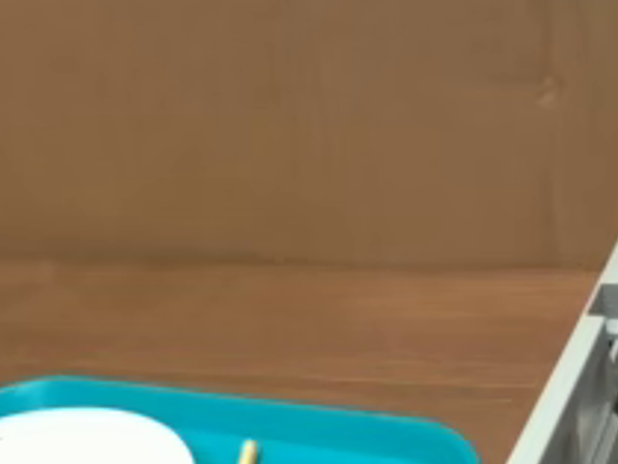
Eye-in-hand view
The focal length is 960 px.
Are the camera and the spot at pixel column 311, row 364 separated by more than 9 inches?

yes

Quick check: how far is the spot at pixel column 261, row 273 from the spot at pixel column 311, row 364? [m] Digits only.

0.154

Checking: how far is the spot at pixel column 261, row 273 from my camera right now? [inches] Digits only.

27.6

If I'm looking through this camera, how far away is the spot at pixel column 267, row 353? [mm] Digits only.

581

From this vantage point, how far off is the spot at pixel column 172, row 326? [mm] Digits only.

643

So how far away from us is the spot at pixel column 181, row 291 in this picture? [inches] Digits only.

27.4

